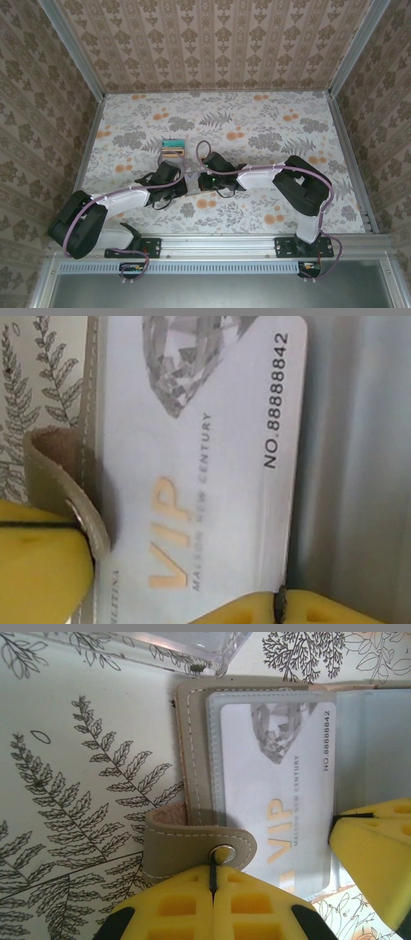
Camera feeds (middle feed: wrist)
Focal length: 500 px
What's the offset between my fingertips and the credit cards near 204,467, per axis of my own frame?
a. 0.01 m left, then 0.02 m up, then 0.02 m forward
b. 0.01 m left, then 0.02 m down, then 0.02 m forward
a. 0.01 m left, then 0.02 m up, then 0.02 m forward

